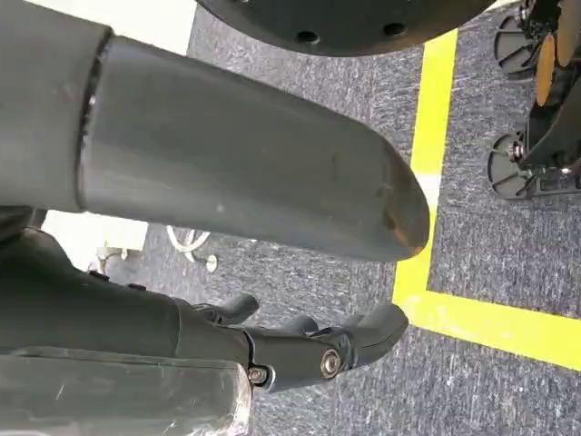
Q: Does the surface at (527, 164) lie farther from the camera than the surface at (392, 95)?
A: no
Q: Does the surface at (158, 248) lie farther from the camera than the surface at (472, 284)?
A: yes
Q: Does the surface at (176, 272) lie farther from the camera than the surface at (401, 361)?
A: yes
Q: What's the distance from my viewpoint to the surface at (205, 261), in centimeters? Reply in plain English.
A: Along the camera's viewing axis, the surface at (205, 261) is 115.9 cm out.
